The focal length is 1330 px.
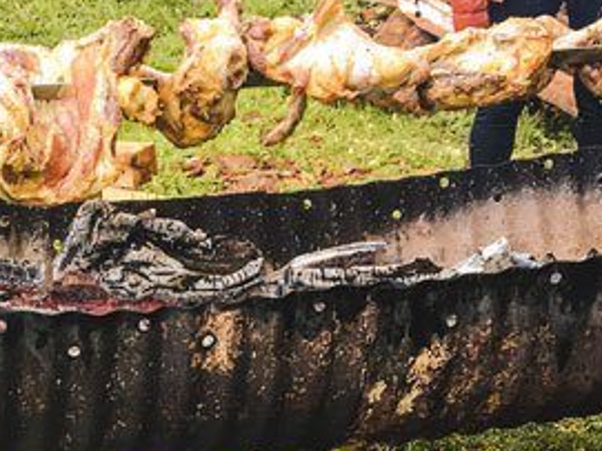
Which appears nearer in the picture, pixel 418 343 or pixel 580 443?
pixel 418 343

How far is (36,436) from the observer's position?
3358 millimetres

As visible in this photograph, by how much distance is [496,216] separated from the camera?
4516 mm

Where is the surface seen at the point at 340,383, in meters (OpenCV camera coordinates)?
(0.11, 0.42, 3.52)

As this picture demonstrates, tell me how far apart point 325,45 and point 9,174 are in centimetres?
96

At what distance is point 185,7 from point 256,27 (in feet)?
19.8

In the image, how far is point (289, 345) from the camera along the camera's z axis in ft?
11.2

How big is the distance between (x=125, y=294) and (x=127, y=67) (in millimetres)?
702

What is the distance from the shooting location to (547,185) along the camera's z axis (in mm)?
4560

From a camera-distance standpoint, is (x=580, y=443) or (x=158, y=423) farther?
(x=580, y=443)

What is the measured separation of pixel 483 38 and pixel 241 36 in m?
0.72

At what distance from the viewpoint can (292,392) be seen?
3481mm

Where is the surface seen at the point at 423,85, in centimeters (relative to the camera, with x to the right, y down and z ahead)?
(35, -40, 386)

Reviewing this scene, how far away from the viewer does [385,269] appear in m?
4.01

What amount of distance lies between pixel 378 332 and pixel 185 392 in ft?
1.74

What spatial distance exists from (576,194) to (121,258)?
5.27 ft

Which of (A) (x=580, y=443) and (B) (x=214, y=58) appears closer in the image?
(B) (x=214, y=58)

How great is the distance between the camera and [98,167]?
11.5 ft

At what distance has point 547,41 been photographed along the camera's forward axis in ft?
12.9

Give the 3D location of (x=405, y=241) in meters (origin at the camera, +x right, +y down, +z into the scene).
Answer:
(0.34, 0.05, 4.43)

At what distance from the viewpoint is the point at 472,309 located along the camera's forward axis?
3.52 metres
